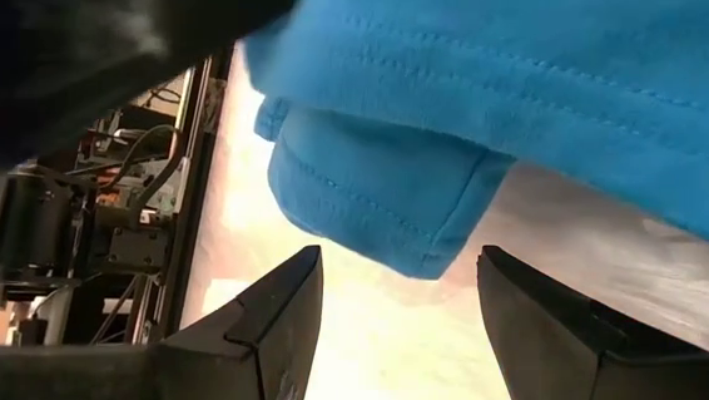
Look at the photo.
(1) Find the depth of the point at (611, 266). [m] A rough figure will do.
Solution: Close to 0.11 m.
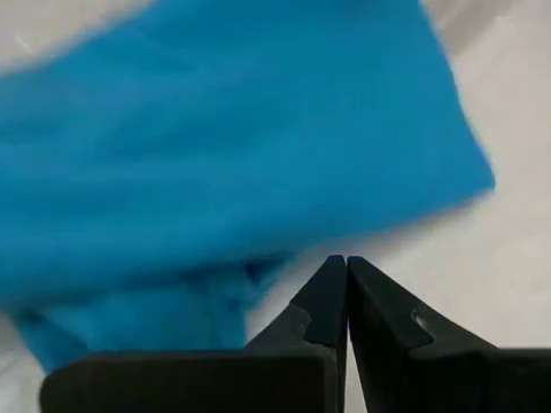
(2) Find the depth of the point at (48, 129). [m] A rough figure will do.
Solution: Close to 0.16 m.
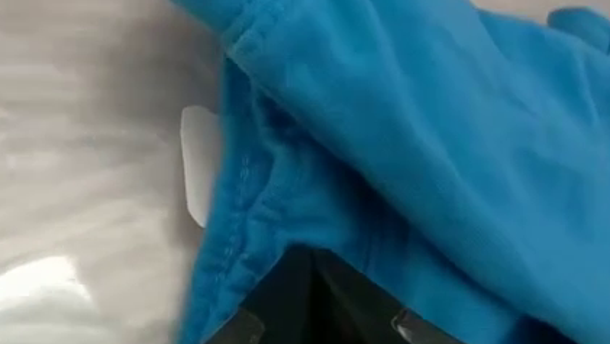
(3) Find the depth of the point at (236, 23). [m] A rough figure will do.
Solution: Close to 0.11 m.
